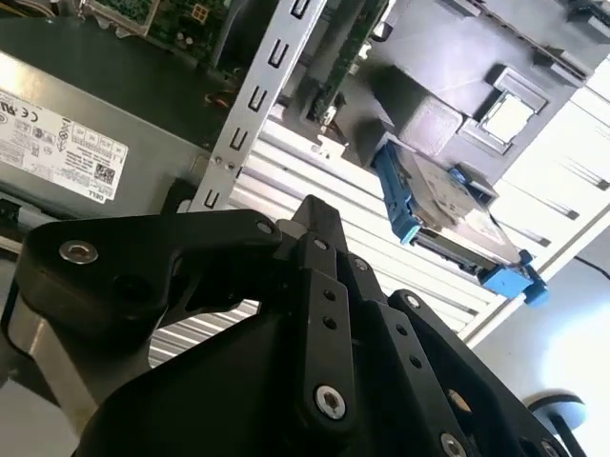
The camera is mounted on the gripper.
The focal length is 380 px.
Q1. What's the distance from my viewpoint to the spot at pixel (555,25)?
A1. 300 millimetres

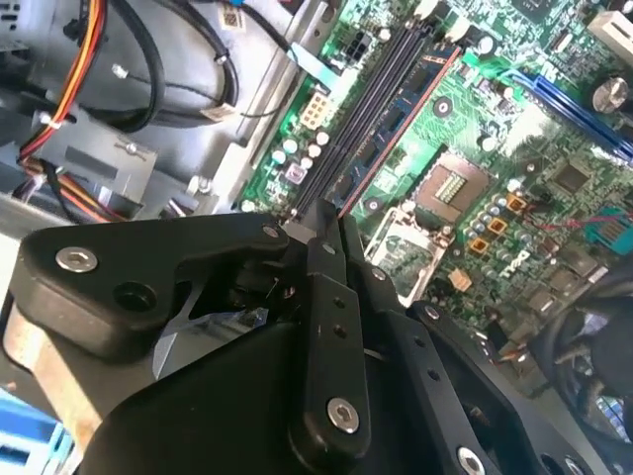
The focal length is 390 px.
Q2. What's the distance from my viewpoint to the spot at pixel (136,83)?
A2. 237 millimetres

